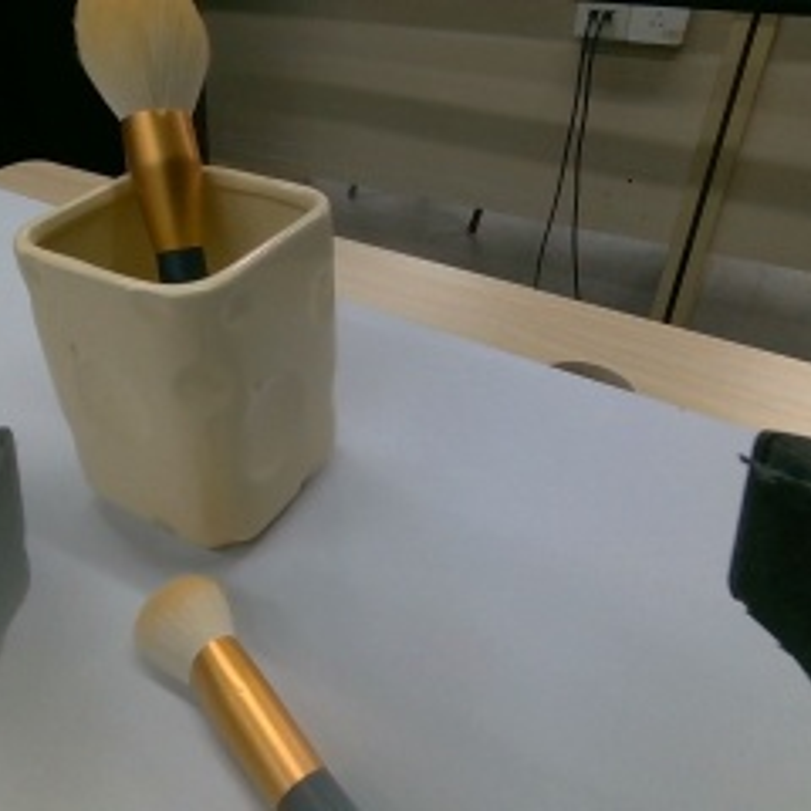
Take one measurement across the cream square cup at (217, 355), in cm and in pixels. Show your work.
Physical size ≈ 9.3 cm
Edge pixels: (53, 375), (332, 342)
Size in the image = √((332 − 53)² + (375 − 342)²) = 281 px
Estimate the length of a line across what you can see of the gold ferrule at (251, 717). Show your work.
Physical size ≈ 1.9 cm
Edge pixels: (223, 738), (278, 699)
Size in the image = √((278 − 223)² + (738 − 699)²) = 67 px
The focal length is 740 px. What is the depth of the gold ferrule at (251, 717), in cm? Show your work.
Distance from the camera = focal length × physical size ÷ size in the image = 740 × 1.9 ÷ 67 = 21.0 cm
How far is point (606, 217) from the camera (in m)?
1.38
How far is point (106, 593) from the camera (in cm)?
25.2
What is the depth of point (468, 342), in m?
0.36
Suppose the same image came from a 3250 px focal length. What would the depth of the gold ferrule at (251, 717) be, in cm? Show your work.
Distance from the camera = focal length × physical size ÷ size in the image = 3250 × 1.9 ÷ 67 = 92.2 cm
